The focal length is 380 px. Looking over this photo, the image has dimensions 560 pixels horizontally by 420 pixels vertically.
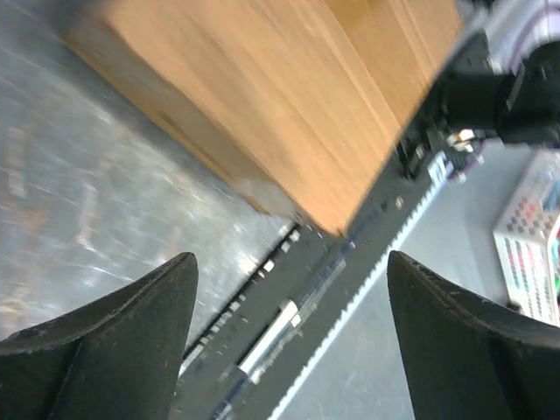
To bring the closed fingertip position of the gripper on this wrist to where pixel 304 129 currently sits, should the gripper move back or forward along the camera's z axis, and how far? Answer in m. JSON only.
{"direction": "forward", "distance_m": 0.048}

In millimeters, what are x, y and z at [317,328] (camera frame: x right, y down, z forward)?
(35, 112, 355)

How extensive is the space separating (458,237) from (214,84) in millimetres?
447

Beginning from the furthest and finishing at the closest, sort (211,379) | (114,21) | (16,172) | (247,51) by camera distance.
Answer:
(211,379)
(16,172)
(247,51)
(114,21)

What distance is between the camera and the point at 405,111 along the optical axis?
0.786ft

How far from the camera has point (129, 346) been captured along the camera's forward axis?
3.46 inches

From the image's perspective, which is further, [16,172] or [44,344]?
[16,172]

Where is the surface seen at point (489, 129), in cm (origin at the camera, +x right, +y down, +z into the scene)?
(21.4, -8.2, 37.6)

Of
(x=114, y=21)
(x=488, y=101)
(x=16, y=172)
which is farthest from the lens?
(x=488, y=101)

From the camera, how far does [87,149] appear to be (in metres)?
0.207

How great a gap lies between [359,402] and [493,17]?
19.30 inches

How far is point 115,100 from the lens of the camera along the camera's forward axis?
0.693 ft

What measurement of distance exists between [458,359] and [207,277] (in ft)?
0.695

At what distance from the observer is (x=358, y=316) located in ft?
1.293

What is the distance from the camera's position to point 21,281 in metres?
0.200

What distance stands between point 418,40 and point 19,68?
0.219m

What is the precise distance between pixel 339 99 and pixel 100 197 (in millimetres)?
144

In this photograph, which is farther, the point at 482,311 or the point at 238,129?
the point at 238,129

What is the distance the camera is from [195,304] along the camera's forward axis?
0.270 m

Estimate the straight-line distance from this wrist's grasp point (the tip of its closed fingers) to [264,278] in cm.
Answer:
16.2

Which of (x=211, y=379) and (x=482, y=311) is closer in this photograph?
(x=482, y=311)

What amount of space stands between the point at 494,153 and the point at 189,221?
0.470 m

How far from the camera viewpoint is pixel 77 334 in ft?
0.240

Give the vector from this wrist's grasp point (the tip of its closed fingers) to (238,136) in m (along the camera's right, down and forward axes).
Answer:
(-0.024, -0.053, 0.028)

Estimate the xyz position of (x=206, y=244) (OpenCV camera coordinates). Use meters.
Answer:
(-0.051, 0.024, 0.266)

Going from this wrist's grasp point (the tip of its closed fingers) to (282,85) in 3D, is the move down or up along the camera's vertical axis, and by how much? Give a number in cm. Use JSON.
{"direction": "up", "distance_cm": 7.9}

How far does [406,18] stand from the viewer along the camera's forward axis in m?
0.222
